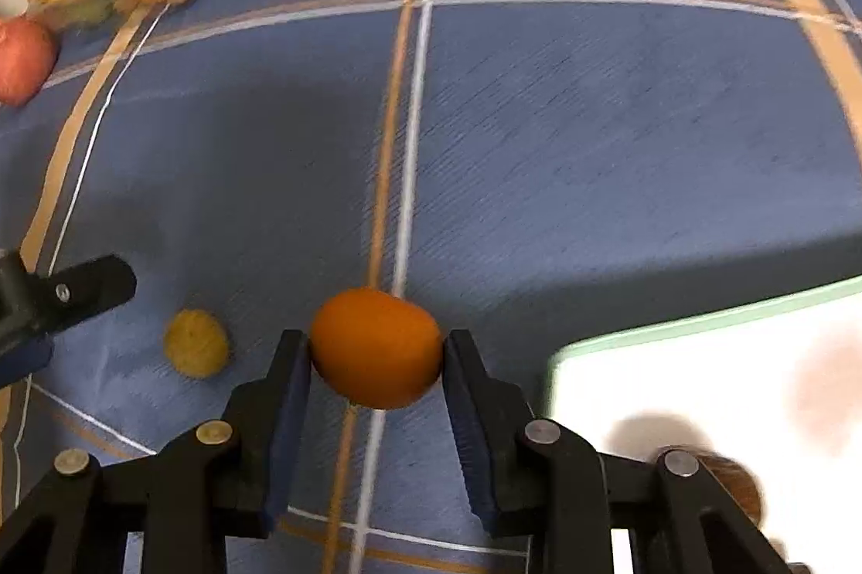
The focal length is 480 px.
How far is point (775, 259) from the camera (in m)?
0.118
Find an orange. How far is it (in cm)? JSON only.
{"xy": [375, 344], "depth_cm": 11.0}
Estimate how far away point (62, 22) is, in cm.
30.3
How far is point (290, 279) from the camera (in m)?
0.177
